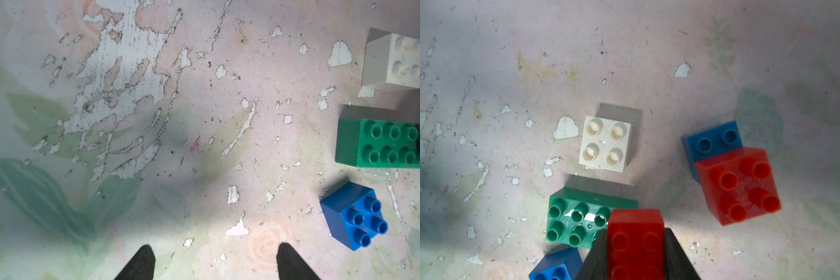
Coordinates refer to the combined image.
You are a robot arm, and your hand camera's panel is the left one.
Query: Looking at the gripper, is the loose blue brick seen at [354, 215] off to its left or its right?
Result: The loose blue brick seen at [354, 215]? right.
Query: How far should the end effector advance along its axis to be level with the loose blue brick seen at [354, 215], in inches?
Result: The loose blue brick seen at [354, 215] is 1.3in ahead.
